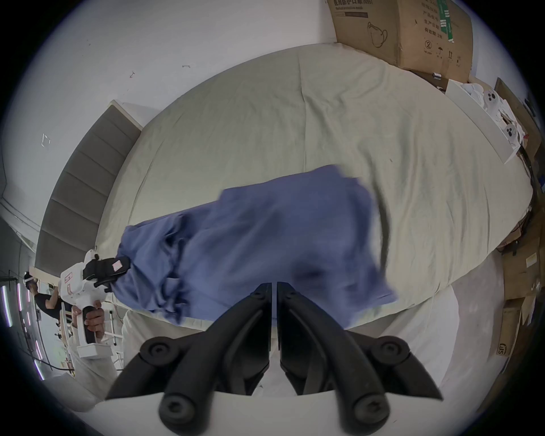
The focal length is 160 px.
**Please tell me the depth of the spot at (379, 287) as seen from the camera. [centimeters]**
13.0 centimeters

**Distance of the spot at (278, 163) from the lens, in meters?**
0.235 meters

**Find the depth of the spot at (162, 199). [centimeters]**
30.7 centimeters

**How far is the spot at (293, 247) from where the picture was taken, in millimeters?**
161 millimeters

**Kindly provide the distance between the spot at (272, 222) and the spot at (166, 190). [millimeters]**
282 millimeters

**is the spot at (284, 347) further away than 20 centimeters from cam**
no

